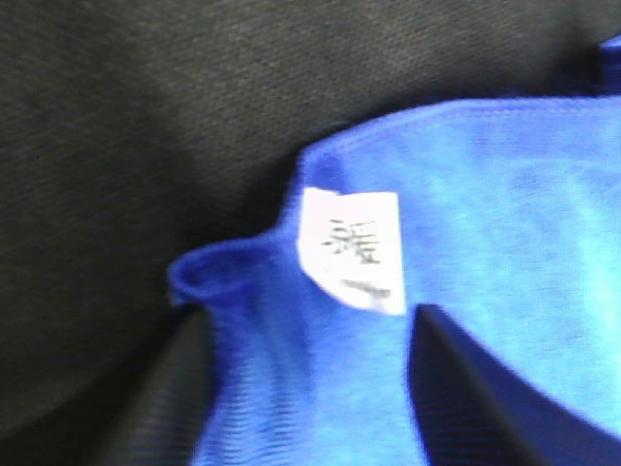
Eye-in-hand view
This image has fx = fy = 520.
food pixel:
No food in view
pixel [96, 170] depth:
10cm
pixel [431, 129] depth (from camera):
13cm
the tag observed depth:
13cm
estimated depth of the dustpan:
Not visible
